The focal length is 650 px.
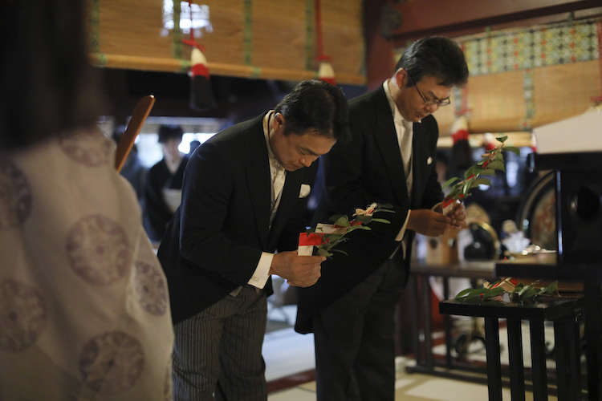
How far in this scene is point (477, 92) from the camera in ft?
13.1

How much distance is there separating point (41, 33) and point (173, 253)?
3.76 ft

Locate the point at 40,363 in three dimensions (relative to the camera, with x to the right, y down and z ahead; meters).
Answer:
(-0.42, 0.26, 1.04)

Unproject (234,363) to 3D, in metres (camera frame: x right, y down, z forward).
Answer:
(-0.22, 0.55, 2.16)

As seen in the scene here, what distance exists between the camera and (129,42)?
10.5 ft

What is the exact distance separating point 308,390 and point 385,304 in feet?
3.66

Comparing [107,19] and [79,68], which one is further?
[107,19]

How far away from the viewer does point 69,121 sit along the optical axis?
102 centimetres

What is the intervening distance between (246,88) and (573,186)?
515cm

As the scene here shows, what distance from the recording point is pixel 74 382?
1055 millimetres

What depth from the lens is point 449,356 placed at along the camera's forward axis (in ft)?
12.6

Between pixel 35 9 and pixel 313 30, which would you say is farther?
pixel 313 30

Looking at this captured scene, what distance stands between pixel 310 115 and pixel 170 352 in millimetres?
963

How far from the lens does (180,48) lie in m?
3.38

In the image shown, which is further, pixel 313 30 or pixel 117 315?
pixel 313 30

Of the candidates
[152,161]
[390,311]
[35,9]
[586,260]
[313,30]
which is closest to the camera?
[35,9]

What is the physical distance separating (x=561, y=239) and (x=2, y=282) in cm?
125

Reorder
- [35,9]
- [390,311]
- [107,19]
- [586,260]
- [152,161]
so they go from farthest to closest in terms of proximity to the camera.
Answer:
[152,161] → [107,19] → [390,311] → [586,260] → [35,9]

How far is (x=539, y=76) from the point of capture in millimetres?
3766

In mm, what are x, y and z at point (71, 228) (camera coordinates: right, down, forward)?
(-367, 46, 1033)

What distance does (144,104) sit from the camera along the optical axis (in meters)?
1.65

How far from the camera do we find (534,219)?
4855 mm

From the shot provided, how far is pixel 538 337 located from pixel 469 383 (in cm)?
168
